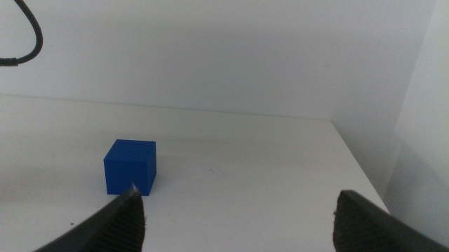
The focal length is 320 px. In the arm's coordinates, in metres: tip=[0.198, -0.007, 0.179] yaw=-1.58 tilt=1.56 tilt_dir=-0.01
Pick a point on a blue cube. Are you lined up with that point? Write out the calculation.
Blue cube: pixel (131, 166)
Where the gripper would land if lowered straight down: below the image
Error right in the image ≈ -0.110 m
Error up in the image ≈ 0.229 m
Image right, in the arm's axes = (cos(yaw), sin(yaw)) = (cos(-1.58), sin(-1.58)) = (-0.009, -1.000)
Image up, in the arm's axes = (-sin(yaw), cos(yaw)) = (1.000, -0.009)
Move = error right * image right + error up * image up = -0.110 * (-0.009, -1.000) + 0.229 * (1.000, -0.009) = (0.230, 0.108) m
Goal = tip + move = (0.198, -0.007) + (0.230, 0.108) = (0.428, 0.101) m
Length of the move = sqrt(0.230^2 + 0.108^2) = 0.254 m
Lined up (within 0.02 m)? 0.254 >= 0.02, so no
